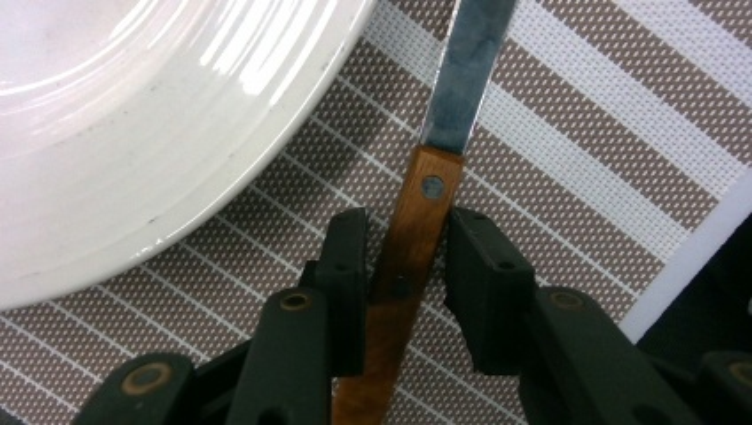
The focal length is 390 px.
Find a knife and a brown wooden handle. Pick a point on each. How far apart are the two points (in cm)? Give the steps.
Knife: pixel (415, 257), depth: about 9.0 cm
Brown wooden handle: pixel (435, 172), depth: about 8.7 cm
Offset across the image: about 2.0 cm
Depth offset = 9.0 - 8.7 = 0.3 cm
Straight-line distance = sqrt(offset across the image^2 + depth offset^2) = sqrt(2.0^2 + 0.3^2) = 2.0 cm
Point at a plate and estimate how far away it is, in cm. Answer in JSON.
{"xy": [164, 91], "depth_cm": 8.5}
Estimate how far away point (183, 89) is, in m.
0.083
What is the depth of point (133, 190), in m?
0.080
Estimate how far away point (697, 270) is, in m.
0.113
